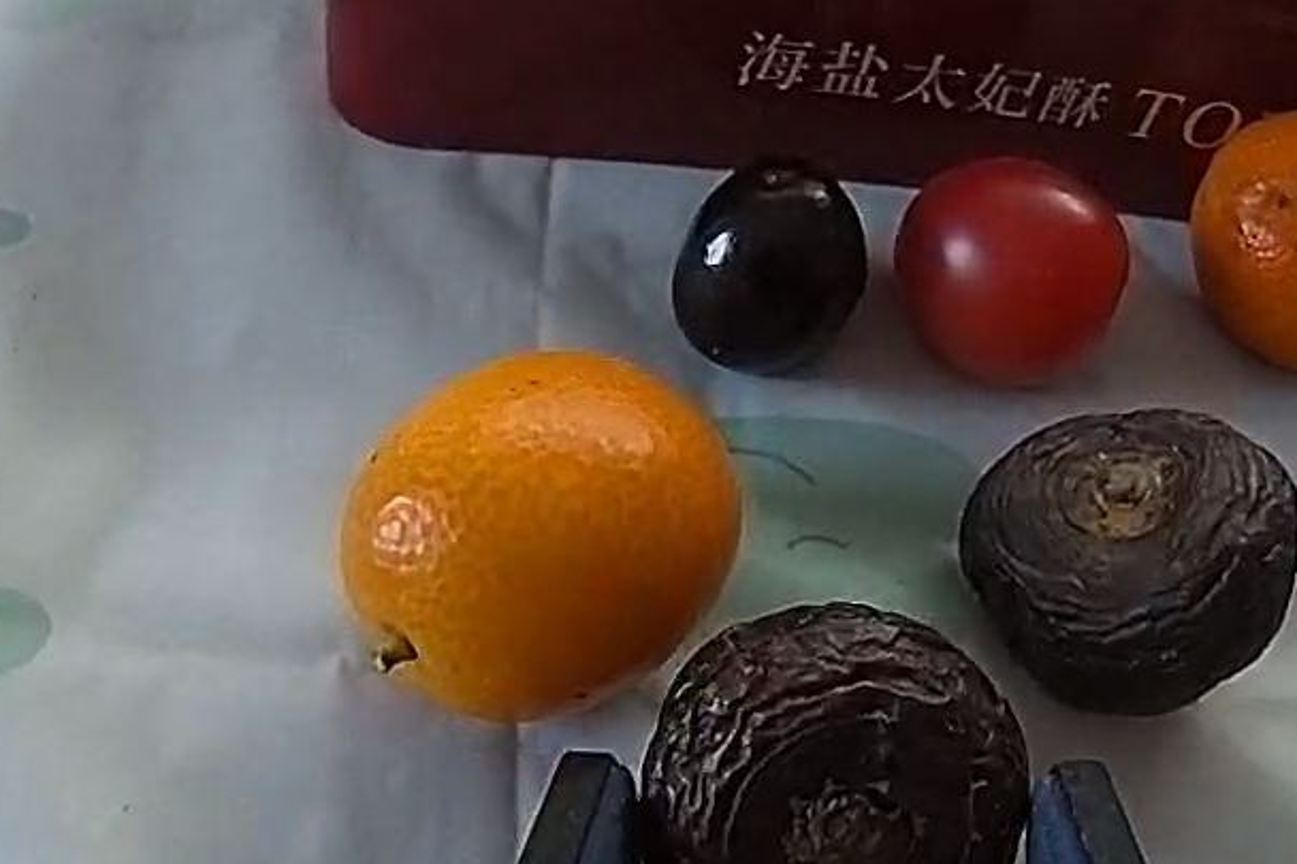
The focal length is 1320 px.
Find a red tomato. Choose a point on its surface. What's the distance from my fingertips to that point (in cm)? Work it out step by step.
Where the fingertips would meet: pixel (827, 793), depth ≈ 13.1 cm
Red tomato: pixel (1005, 252), depth ≈ 16.3 cm
Forward = object depth - fingertip depth = 16.3 - 13.1 = 3.2 cm
Right of the fingertips ≈ 2.2 cm
Down from the fingertips ≈ -6.0 cm
Distance = √(forward² + right² + down²) = √(3.2² + 2.2² + (-6.0)²) = 7.1 cm
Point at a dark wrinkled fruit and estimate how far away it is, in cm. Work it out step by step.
Pixel: (839, 781)
Edges: (652, 742), (1012, 862)
Size in pixels = √((1012 - 652)² + (862 - 742)²) = 379 px
Real size ≈ 3.4 cm
Depth = focal length × real size / size in pixels = 1320 × 3.4 / 379 = 11.8 cm
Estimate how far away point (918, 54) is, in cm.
17.9
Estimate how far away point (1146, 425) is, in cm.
15.2
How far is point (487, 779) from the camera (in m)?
0.128
